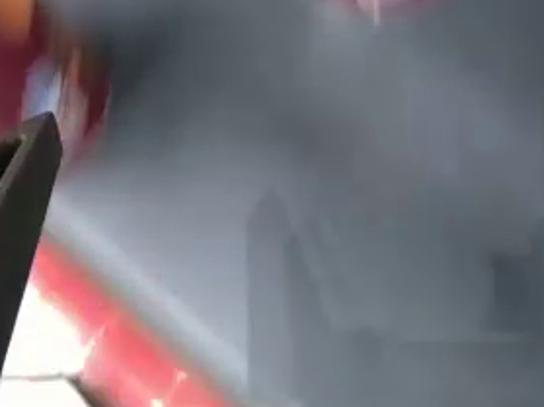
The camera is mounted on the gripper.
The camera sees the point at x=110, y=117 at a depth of 223mm.
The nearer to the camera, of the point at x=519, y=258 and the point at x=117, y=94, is the point at x=519, y=258.
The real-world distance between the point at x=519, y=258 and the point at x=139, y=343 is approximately 121mm.
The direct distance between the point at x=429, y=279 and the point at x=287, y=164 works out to 57mm.
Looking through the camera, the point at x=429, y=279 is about 194mm away.
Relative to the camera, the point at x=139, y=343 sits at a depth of 202mm.
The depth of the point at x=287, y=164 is 205mm.
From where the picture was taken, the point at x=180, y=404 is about 197mm away.
